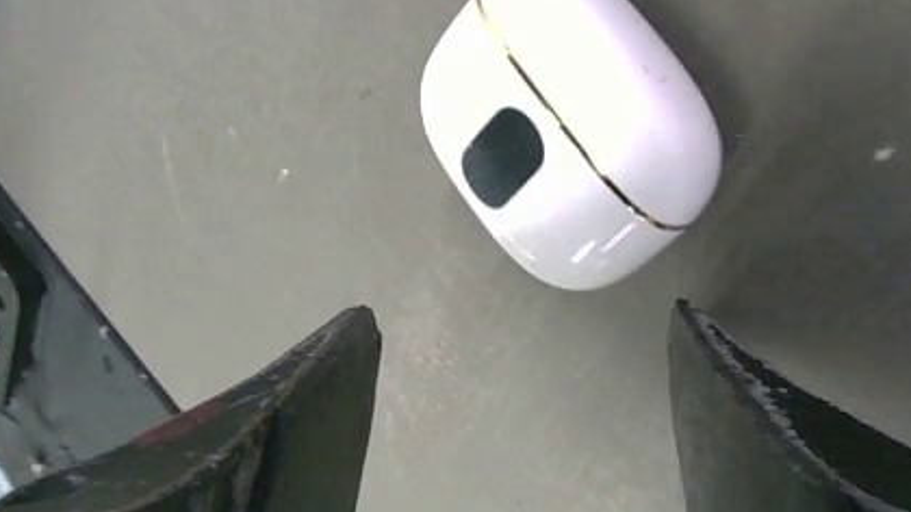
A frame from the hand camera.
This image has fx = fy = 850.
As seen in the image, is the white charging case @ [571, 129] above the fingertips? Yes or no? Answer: yes
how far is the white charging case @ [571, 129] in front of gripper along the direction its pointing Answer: around 14 millimeters
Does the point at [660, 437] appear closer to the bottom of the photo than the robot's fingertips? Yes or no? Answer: yes
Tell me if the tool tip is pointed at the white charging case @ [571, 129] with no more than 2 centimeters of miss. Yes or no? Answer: no
